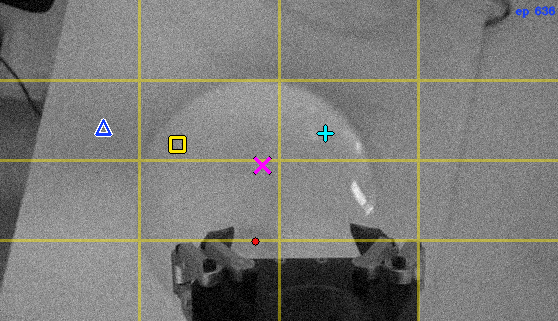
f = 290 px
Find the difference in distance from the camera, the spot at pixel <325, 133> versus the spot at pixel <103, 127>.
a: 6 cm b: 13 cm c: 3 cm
a: 6 cm

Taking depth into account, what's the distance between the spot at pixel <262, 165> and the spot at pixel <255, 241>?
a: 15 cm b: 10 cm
b: 10 cm

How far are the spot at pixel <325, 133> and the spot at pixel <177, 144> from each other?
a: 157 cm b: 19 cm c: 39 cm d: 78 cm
b: 19 cm

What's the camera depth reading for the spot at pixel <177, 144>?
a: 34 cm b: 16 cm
a: 34 cm

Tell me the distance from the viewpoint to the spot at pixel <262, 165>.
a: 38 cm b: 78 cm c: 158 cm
a: 38 cm

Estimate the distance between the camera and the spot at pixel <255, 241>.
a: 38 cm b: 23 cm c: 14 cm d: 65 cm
a: 38 cm

